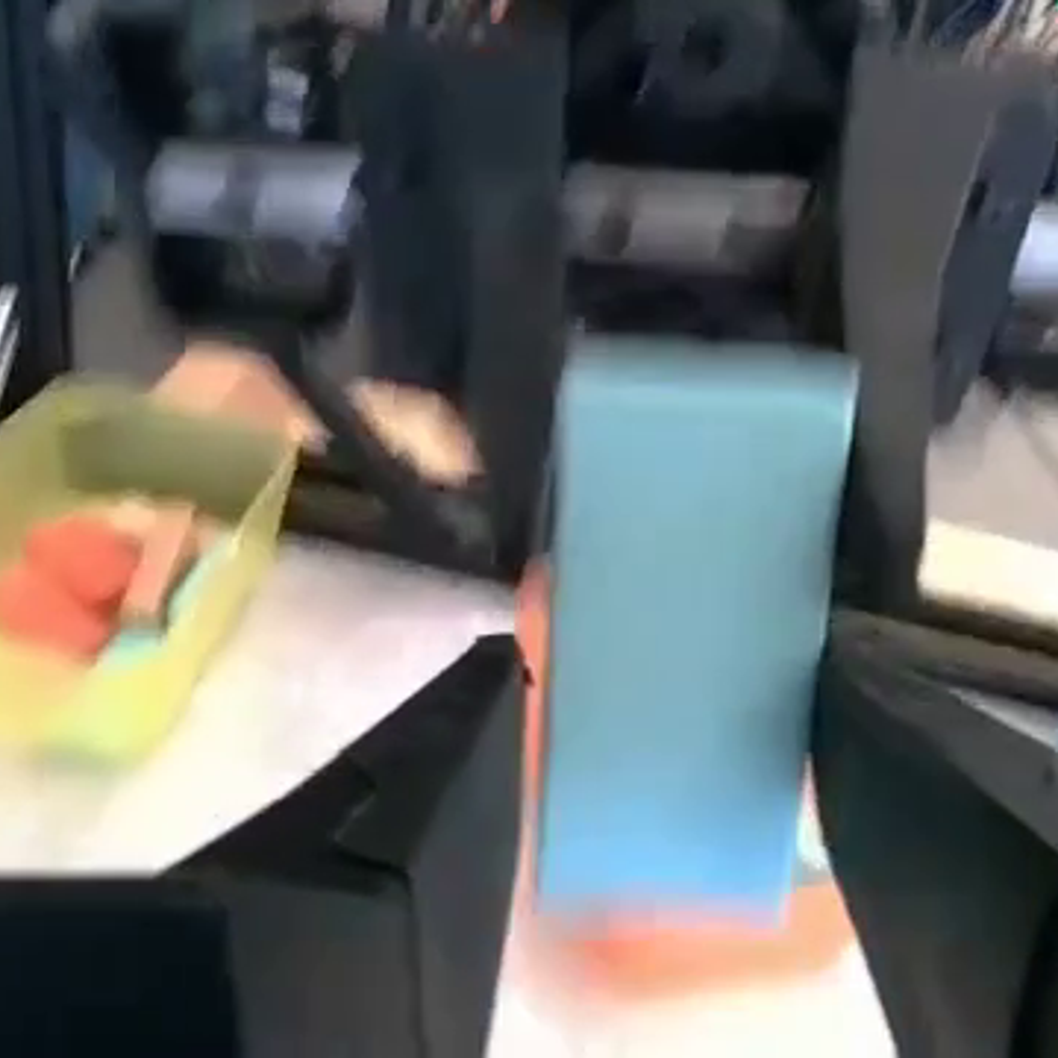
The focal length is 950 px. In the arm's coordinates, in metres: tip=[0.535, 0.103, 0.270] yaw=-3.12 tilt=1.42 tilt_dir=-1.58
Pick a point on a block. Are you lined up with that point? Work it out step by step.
Block: pixel (700, 427)
Going straight down, the gripper lands at: (659, 691)
Error right in the image ≈ -0.005 m (as if seen from straight overhead; perspective puts the point's pixel right of the landing spot)
Error up in the image ≈ -0.002 m
Image right, in the arm's axes = (cos(yaw), sin(yaw)) = (cos(-3.12), sin(-3.12)) = (-1.000, -0.022)
Image up, in the arm's axes = (-sin(yaw), cos(yaw)) = (0.022, -1.000)
Move = error right × image right + error up × image up = -0.005 × (-1.000, -0.022) + (-0.002) × (0.022, -1.000) = (0.005, 0.002) m
Goal = tip + move = (0.535, 0.103) + (0.005, 0.002) = (0.540, 0.105) m
Length of the move = √(0.005² + 0.002²) = 0.005 m
Lined up (within 0.02 m)? 0.005 < 0.02, so yes
